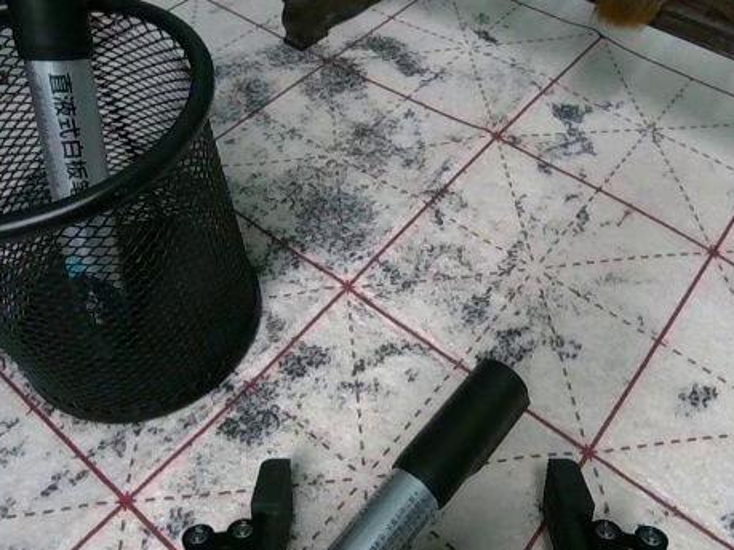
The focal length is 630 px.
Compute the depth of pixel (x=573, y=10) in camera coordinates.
That's 33.0cm.
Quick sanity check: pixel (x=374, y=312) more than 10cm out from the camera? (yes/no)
yes
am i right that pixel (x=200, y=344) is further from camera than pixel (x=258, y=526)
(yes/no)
yes
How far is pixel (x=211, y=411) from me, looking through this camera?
20.4cm from the camera.
